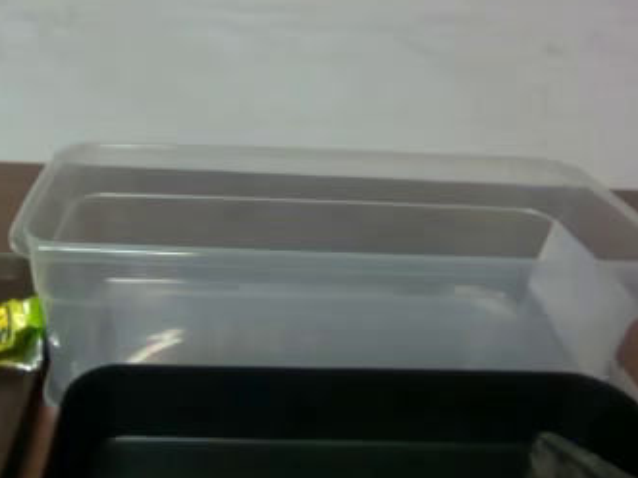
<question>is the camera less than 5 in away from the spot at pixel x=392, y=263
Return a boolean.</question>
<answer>false</answer>
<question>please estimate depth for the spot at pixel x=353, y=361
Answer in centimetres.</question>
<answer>around 32.9 cm</answer>
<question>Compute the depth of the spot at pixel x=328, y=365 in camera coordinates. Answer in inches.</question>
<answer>around 12.9 in</answer>
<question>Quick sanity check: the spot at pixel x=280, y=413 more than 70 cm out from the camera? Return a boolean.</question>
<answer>false</answer>
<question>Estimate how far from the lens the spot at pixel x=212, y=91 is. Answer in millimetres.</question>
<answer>around 574 mm</answer>
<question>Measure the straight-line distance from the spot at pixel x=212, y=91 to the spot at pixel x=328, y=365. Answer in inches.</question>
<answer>around 13.2 in</answer>
